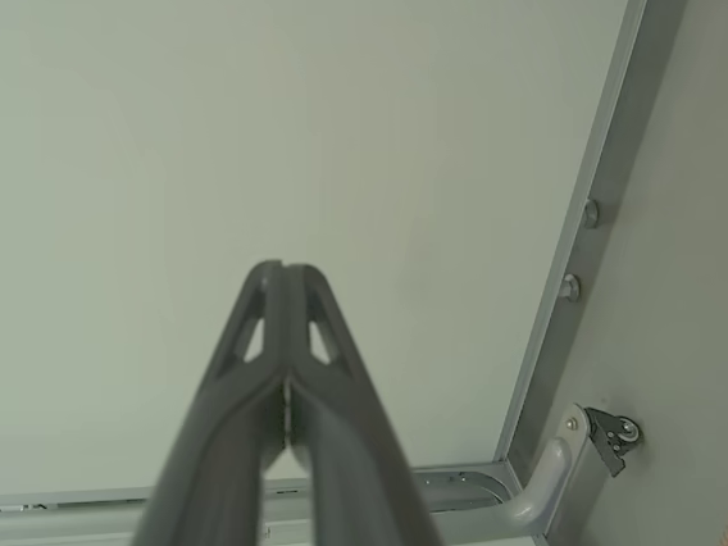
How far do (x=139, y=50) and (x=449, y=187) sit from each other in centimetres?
35.7

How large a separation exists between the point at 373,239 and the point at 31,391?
456mm

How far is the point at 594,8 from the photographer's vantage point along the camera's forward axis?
626mm

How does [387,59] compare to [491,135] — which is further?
[491,135]

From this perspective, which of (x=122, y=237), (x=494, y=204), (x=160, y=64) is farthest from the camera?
(x=494, y=204)

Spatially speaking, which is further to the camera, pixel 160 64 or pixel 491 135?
pixel 491 135

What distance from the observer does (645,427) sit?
2.538ft

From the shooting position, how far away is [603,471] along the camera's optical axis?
0.848 metres

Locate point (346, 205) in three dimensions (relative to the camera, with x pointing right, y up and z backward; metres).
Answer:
(-0.019, 0.074, -0.692)

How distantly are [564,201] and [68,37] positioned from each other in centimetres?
55.6

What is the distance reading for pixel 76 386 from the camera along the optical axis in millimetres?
739

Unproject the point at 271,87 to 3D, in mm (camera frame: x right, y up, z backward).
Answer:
(-89, 181, -599)

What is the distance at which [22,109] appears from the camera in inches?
21.58

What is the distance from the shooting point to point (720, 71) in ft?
2.072

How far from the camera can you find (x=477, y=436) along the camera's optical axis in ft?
3.095

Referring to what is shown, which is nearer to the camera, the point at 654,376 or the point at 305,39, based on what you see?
the point at 305,39

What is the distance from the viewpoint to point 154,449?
83.0 cm

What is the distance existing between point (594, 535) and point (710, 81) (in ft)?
1.888

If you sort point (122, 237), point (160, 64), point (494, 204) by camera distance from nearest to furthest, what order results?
1. point (160, 64)
2. point (122, 237)
3. point (494, 204)

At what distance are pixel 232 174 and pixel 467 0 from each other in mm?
284

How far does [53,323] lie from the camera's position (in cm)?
68.2

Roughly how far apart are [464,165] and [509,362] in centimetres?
30.3

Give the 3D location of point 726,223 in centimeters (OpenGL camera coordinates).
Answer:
(34.0, 4.8, -64.4)
